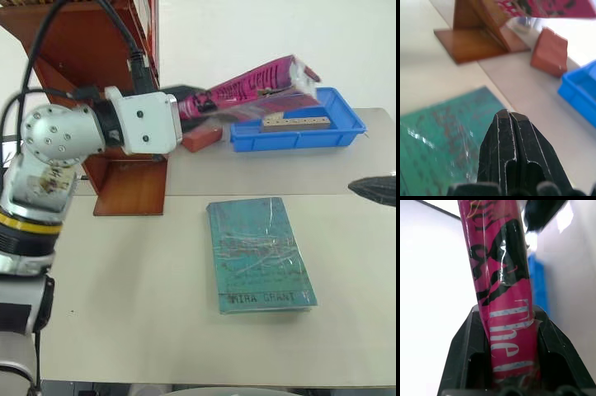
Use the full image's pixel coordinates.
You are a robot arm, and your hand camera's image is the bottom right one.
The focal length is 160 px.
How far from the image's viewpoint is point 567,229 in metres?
0.56

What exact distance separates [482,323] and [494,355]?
1.3 cm

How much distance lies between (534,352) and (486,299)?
0.03 meters

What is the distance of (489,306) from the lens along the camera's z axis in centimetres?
5.9

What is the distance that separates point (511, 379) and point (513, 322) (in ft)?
0.06

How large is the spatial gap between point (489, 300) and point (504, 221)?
3.0 cm

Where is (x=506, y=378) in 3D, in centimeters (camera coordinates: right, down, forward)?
(0.3, 2.8, 5.6)

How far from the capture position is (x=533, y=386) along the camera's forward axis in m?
0.06

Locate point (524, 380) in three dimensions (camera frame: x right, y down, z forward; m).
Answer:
(0.009, 0.029, 0.056)

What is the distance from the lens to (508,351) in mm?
57

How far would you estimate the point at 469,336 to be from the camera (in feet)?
0.20

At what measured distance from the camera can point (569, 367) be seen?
0.06m

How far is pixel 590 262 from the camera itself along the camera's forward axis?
0.42m

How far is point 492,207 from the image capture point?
2.32 inches

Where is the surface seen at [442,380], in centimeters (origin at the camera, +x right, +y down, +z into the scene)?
(-1.8, 2.7, 5.1)

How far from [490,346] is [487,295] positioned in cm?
1.9

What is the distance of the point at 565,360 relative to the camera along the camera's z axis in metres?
0.06
